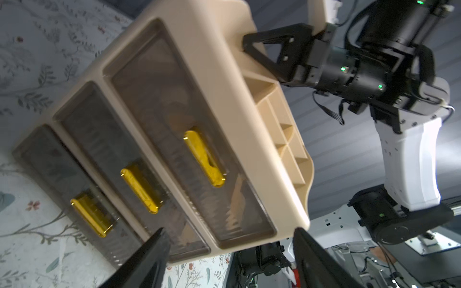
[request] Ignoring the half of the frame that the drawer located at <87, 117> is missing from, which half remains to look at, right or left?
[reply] left
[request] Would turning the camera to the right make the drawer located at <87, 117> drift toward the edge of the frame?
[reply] yes
